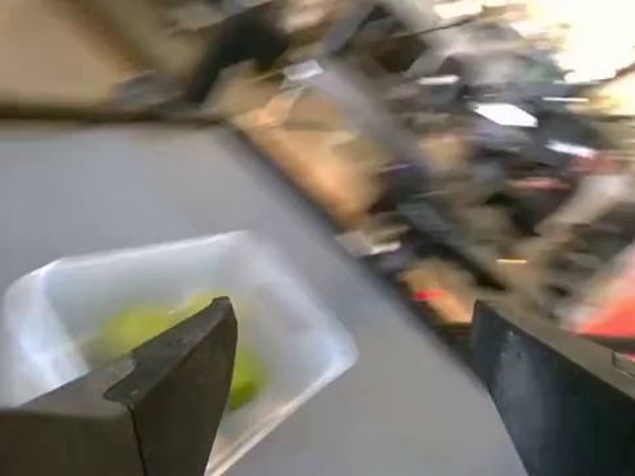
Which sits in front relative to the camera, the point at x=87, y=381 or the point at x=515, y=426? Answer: Going with the point at x=87, y=381.
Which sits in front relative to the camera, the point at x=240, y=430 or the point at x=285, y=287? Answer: Going with the point at x=240, y=430.
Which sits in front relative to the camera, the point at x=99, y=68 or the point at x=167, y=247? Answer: Going with the point at x=167, y=247.
